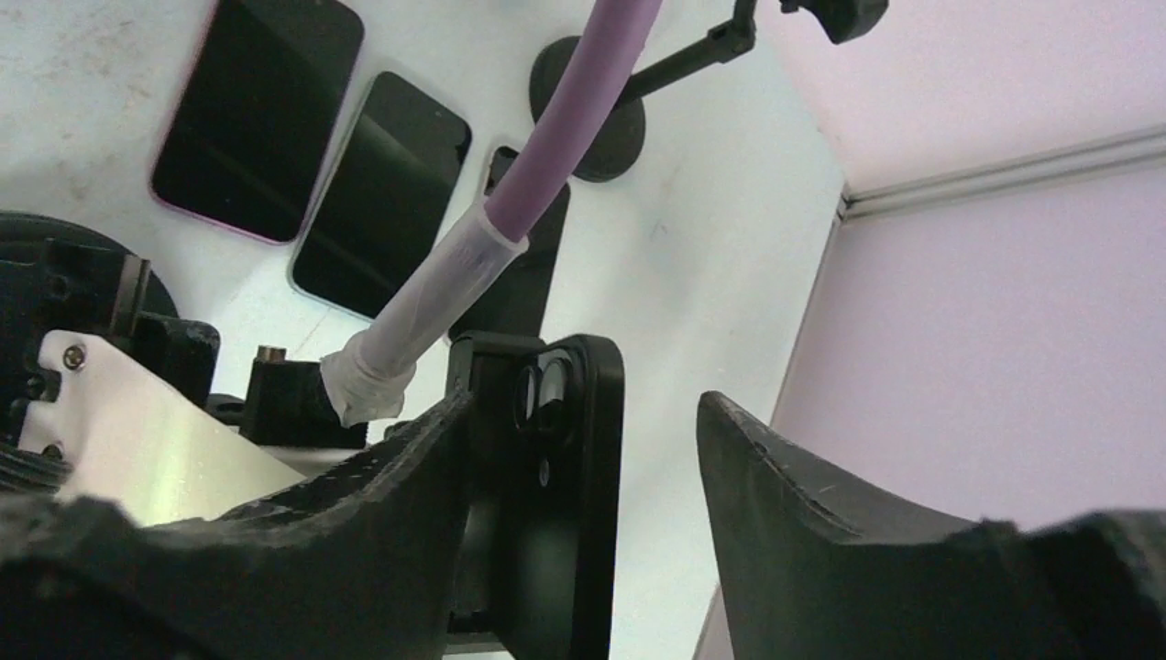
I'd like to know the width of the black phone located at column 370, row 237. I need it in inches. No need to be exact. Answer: 3 inches
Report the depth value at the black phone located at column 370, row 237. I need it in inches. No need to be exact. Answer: 14 inches
